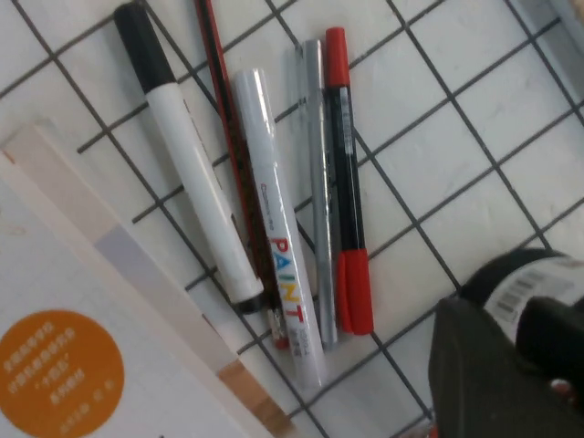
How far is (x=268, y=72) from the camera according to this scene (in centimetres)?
26.0

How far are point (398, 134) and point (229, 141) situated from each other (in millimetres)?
81

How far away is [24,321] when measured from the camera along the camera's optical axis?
216 millimetres

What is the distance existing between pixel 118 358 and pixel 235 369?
62 millimetres

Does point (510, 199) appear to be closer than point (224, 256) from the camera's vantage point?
No

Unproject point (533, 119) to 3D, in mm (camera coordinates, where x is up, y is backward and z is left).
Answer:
(52, -269, -119)

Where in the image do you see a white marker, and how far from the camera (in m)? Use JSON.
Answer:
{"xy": [196, 196], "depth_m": 0.248}

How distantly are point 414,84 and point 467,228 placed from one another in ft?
0.243

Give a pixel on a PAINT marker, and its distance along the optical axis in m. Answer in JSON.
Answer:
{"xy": [278, 247], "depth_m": 0.252}

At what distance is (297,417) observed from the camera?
0.885ft

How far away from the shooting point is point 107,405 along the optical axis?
0.720 ft

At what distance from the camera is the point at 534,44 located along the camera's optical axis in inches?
10.54

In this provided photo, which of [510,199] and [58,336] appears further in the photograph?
[510,199]

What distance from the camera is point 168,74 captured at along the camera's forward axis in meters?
0.246

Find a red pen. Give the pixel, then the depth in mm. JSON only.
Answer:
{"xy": [344, 192], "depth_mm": 256}

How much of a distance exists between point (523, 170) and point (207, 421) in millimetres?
187

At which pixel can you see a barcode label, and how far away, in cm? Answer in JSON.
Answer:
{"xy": [534, 278], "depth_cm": 22.6}

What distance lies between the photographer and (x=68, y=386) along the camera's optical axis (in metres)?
0.218

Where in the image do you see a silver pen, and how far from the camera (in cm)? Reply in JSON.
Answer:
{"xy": [318, 200], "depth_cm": 25.8}

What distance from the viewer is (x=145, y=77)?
24.5 centimetres

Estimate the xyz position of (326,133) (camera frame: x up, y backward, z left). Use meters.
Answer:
(0.043, -0.256, -0.018)

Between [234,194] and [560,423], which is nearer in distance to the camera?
[560,423]
